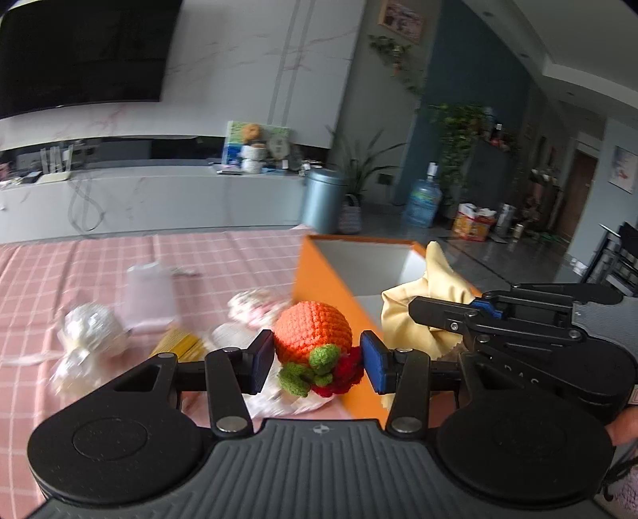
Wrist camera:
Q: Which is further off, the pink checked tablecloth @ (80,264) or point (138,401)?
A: pink checked tablecloth @ (80,264)
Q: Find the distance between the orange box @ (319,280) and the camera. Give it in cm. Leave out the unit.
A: 37.2
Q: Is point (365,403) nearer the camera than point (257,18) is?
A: yes
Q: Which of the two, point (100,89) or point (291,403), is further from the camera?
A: point (100,89)
